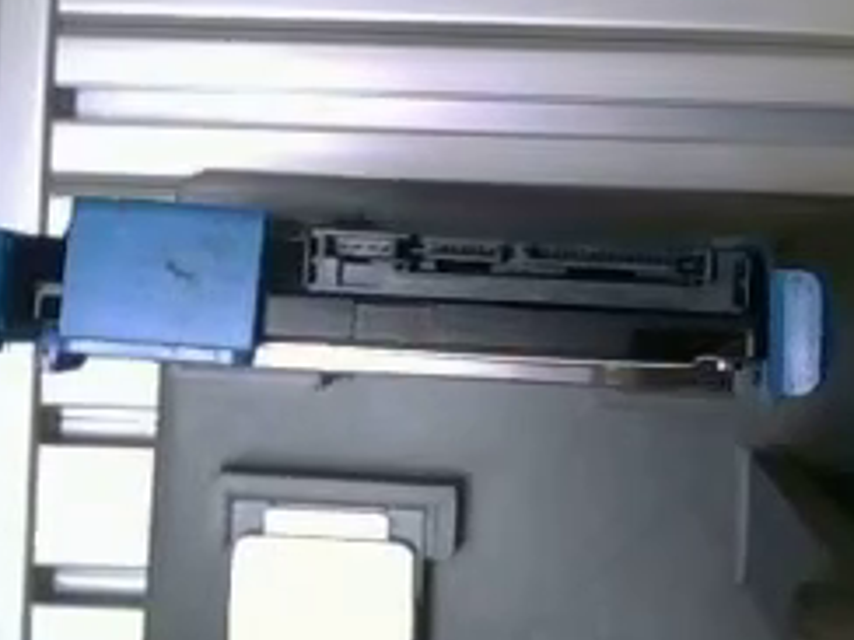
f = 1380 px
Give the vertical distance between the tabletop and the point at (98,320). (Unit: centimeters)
16.3 centimeters

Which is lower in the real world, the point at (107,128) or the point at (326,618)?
the point at (107,128)

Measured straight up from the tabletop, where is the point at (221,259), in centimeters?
16.1 centimeters

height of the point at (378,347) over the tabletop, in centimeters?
15.7 centimeters

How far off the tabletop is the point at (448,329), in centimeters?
15.7 centimeters

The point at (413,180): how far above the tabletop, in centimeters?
0.0 centimeters

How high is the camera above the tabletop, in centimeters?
33.8 centimeters

